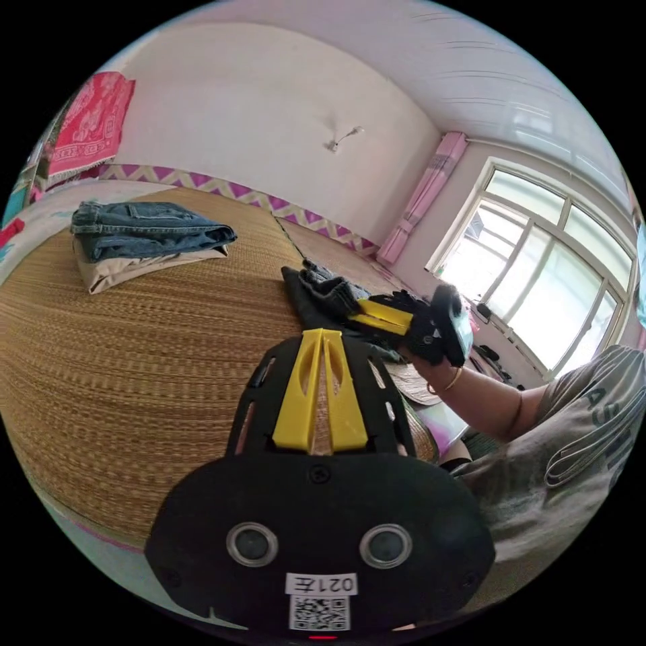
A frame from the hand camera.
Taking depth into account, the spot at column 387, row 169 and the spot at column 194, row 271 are 3.3 meters apart.
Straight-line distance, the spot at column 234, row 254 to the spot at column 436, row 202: 3.2 meters.
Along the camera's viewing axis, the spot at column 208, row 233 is 0.5 meters out.
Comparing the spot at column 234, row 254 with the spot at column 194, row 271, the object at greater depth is the spot at column 234, row 254.
